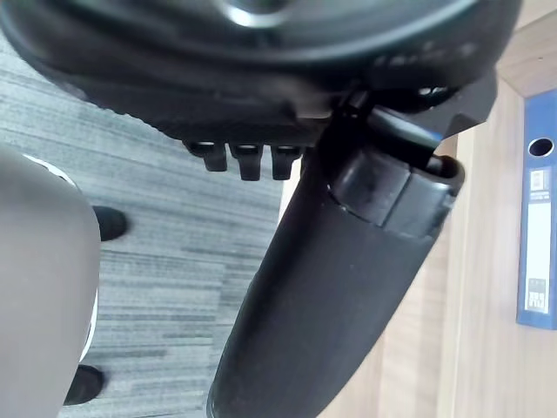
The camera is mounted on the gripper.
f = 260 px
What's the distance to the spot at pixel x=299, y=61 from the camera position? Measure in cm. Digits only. 4.0
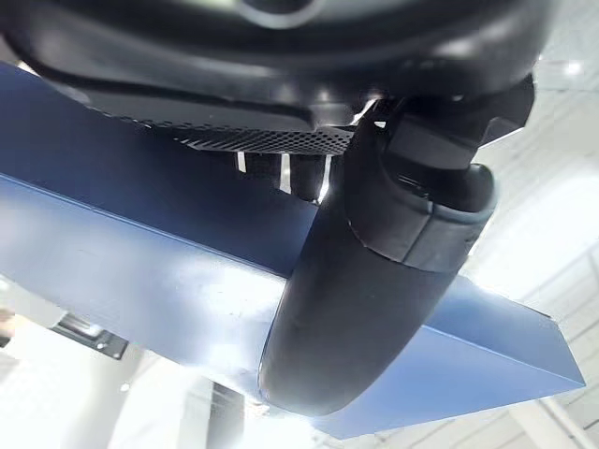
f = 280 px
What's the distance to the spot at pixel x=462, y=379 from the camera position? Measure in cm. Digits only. 12.5
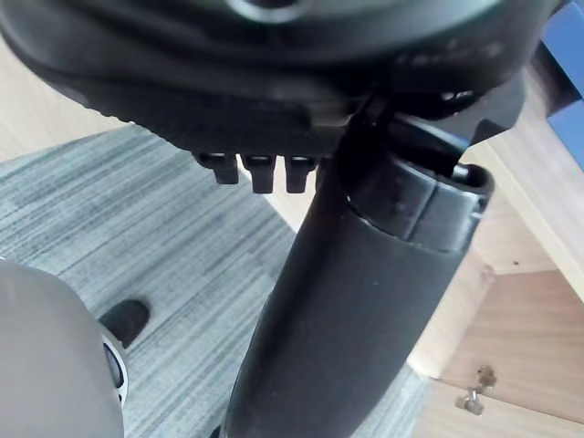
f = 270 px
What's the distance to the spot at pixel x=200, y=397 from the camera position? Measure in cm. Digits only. 51.4
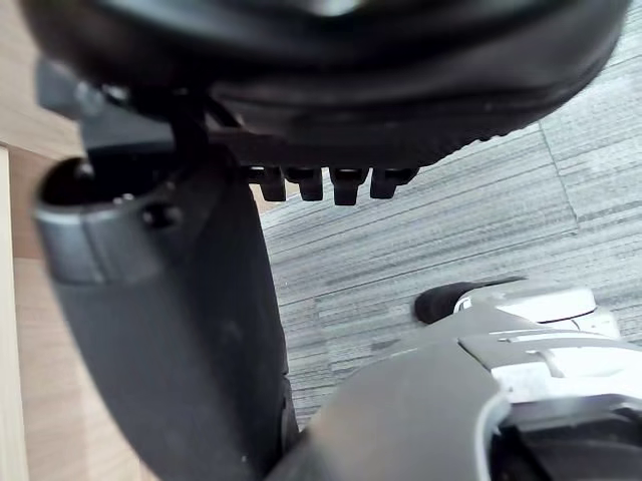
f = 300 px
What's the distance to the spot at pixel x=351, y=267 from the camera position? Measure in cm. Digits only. 62.0
